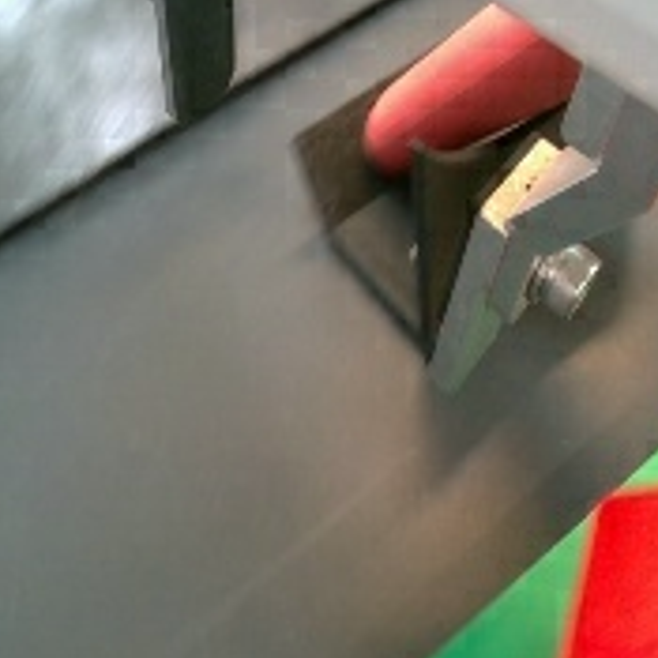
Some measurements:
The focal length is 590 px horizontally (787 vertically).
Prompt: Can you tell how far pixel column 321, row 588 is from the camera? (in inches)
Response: 7.9 in

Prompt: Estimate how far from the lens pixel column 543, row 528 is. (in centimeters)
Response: 20.2 cm

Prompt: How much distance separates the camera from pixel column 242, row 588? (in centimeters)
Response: 20.5 cm

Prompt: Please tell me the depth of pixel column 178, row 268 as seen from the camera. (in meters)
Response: 0.312 m

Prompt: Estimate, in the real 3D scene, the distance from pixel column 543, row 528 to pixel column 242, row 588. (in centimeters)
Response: 10.3 cm

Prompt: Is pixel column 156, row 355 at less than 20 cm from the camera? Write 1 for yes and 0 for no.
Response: 0

